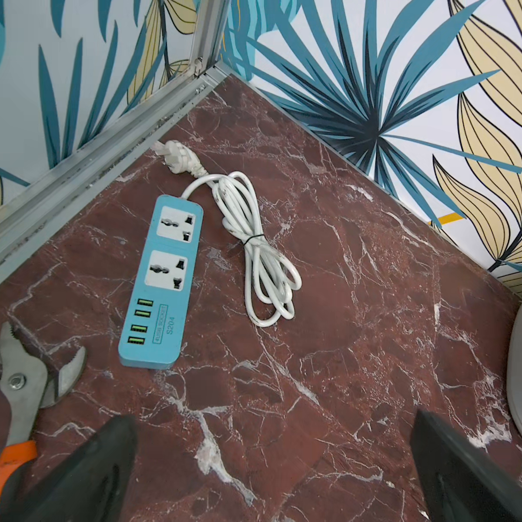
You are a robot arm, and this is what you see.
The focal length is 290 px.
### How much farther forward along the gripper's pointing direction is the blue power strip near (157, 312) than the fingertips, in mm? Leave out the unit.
149

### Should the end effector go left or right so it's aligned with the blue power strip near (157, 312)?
left

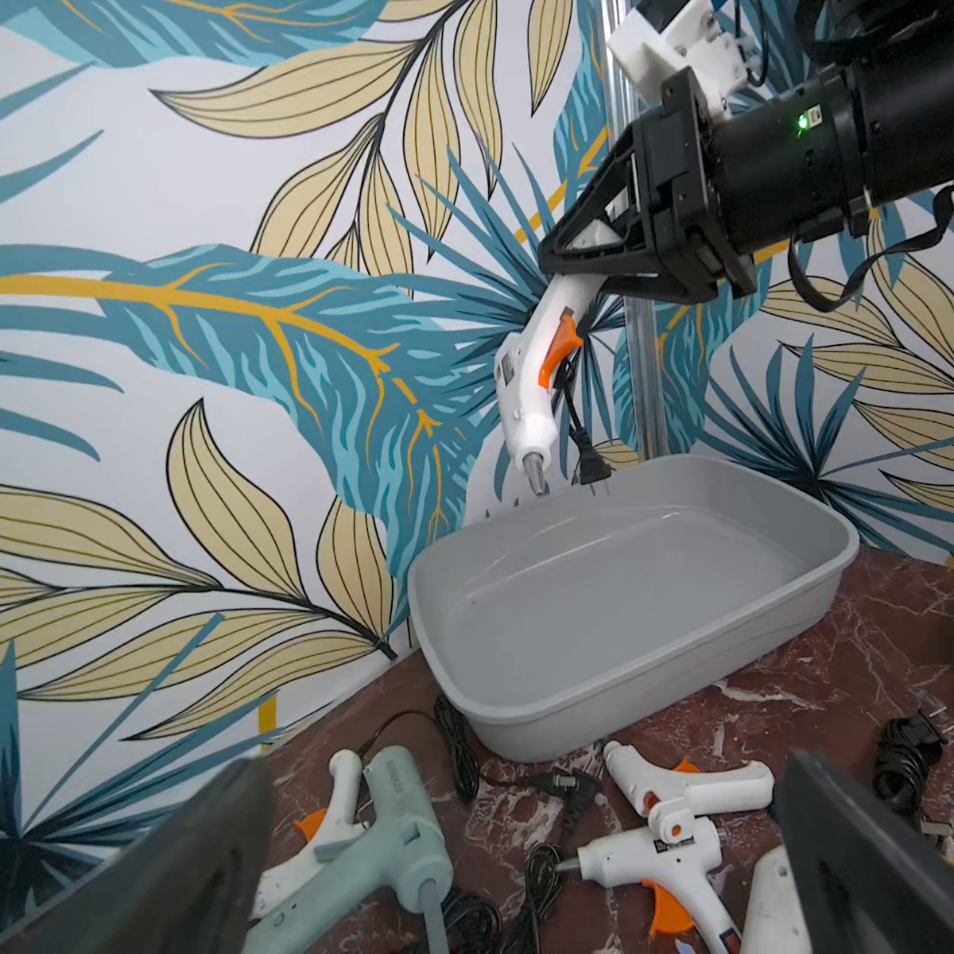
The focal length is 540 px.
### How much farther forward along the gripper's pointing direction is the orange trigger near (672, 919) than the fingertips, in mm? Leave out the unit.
134

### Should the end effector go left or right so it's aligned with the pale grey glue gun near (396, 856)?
left

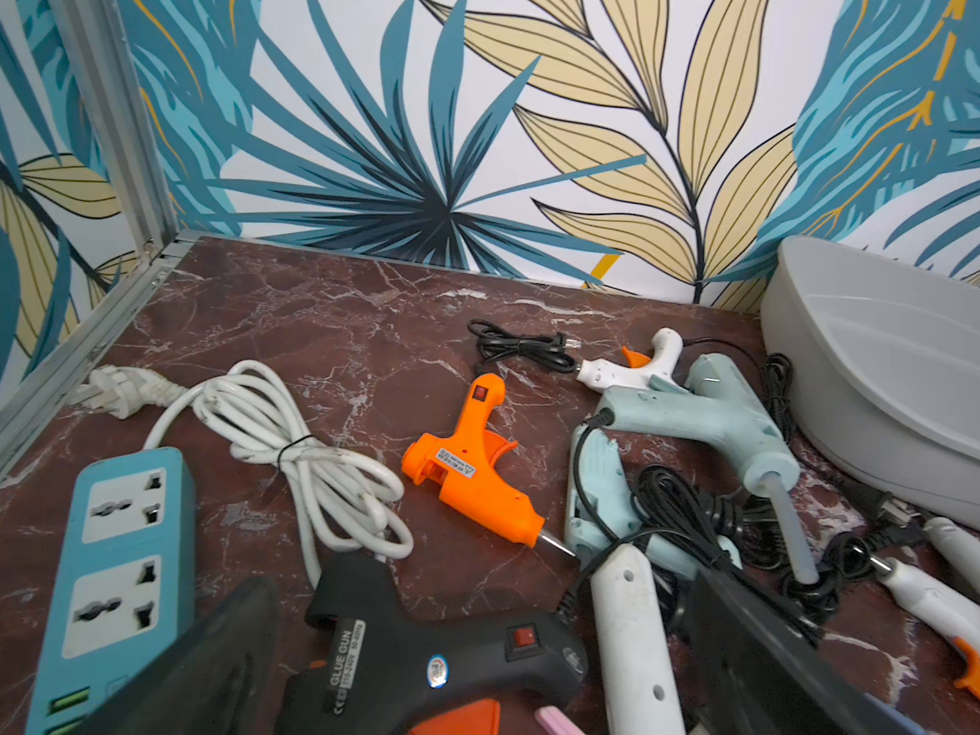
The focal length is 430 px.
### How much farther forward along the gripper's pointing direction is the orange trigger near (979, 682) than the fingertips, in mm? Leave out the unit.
92

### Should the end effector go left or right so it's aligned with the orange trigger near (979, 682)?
right

